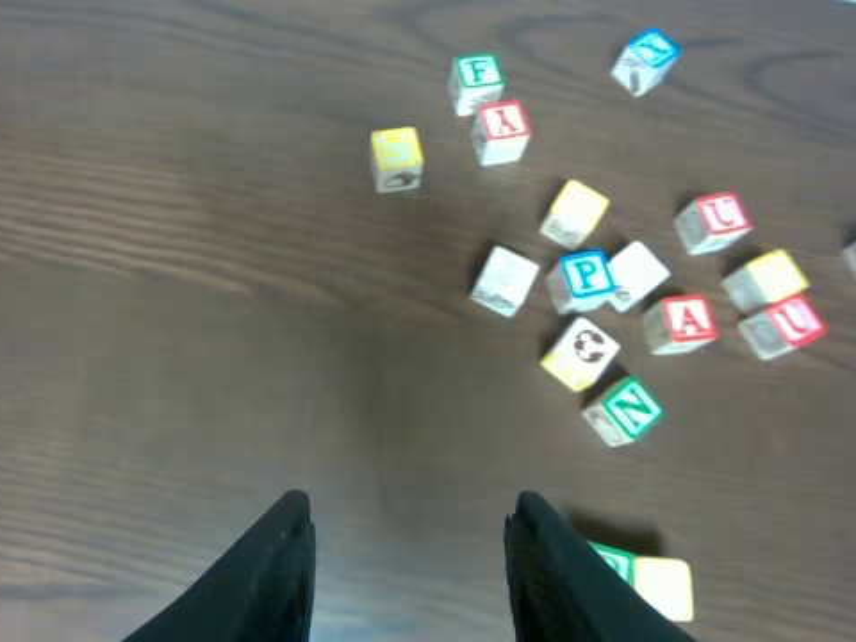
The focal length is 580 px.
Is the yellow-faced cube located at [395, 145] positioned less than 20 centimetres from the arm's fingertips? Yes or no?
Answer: no
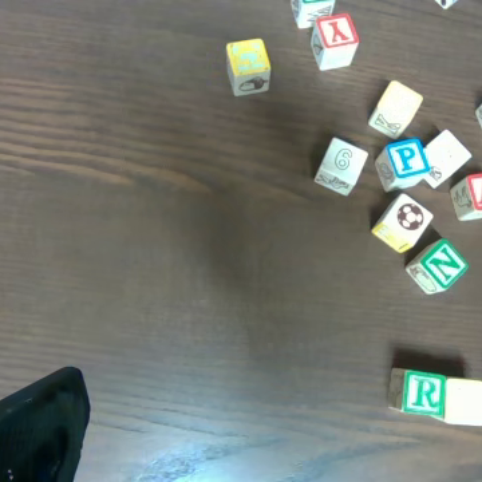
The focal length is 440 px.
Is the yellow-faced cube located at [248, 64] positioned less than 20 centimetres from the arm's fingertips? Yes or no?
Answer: no
